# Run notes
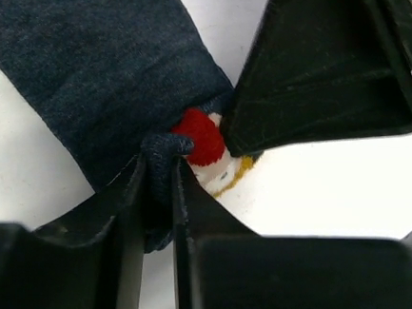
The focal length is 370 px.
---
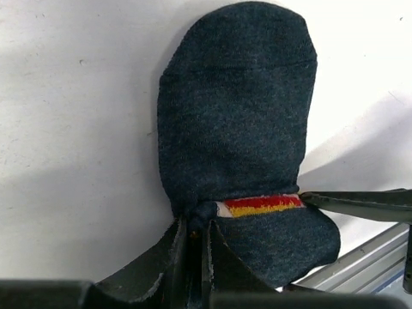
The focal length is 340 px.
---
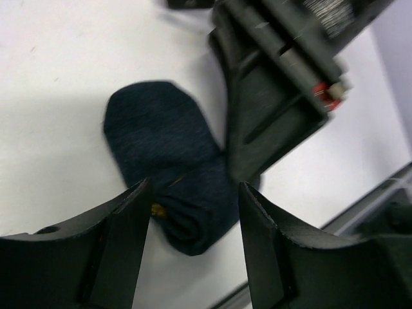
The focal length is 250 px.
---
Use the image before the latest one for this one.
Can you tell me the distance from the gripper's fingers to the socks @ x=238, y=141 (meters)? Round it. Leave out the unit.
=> 0.04
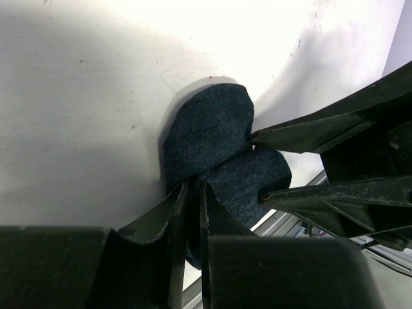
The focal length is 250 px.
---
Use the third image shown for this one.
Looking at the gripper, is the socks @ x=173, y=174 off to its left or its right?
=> left
